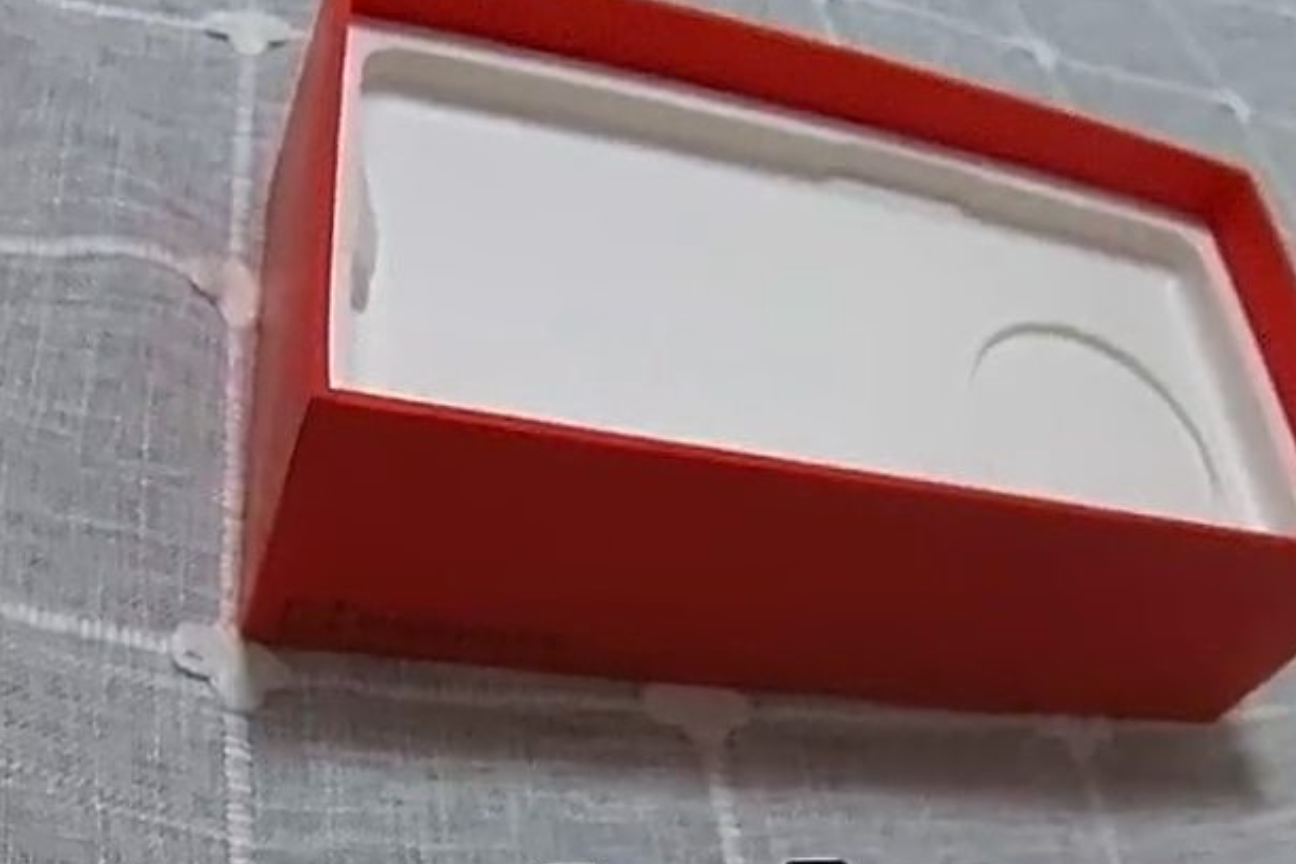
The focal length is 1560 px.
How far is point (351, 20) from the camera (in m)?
0.237
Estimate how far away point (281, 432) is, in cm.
19.6
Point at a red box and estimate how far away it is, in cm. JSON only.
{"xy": [691, 249], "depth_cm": 24.6}
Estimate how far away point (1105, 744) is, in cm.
27.0
